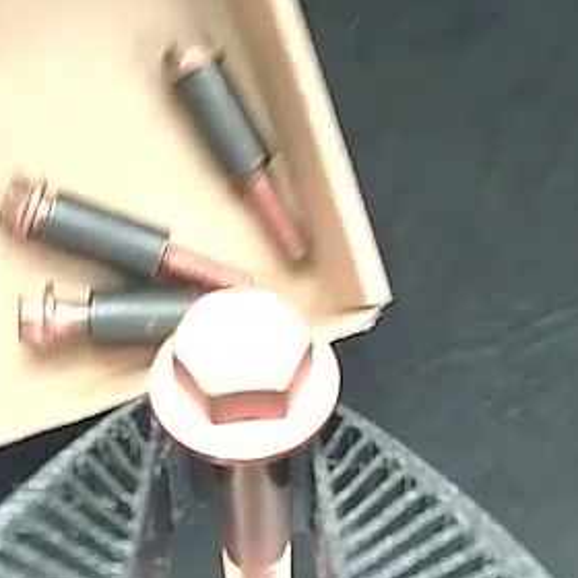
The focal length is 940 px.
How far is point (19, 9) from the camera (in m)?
0.27
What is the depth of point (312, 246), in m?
0.29
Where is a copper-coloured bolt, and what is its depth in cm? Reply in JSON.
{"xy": [65, 221], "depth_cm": 26.3}
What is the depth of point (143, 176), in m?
0.28
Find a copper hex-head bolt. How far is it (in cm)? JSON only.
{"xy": [203, 85], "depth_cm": 27.5}
